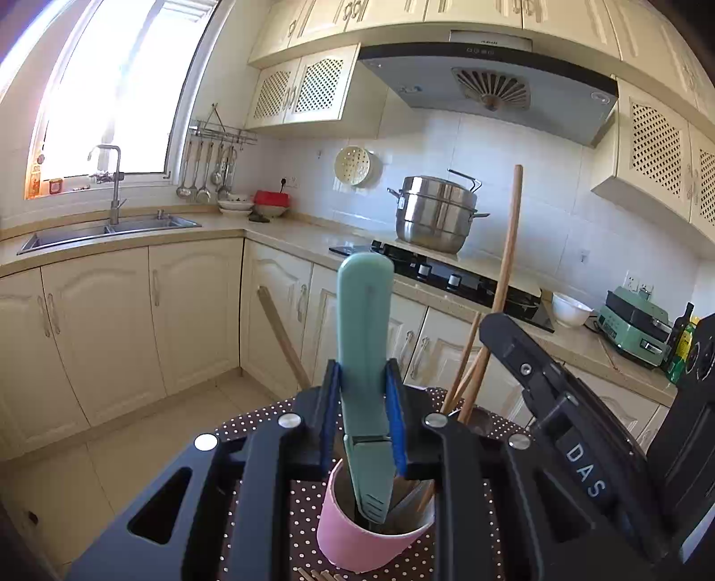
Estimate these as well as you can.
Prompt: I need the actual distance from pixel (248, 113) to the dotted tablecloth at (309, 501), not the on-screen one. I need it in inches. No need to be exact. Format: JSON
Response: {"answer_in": 73}

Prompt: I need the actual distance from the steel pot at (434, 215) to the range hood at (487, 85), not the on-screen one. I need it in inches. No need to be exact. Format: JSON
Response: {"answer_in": 23}

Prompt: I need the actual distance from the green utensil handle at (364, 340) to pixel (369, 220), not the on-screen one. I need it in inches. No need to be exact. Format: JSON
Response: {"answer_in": 54}

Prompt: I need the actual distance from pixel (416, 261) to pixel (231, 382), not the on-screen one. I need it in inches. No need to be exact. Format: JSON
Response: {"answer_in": 42}

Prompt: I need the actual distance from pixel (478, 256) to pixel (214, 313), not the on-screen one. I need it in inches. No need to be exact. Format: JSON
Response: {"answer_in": 46}

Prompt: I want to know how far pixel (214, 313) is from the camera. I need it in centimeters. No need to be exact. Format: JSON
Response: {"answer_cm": 107}

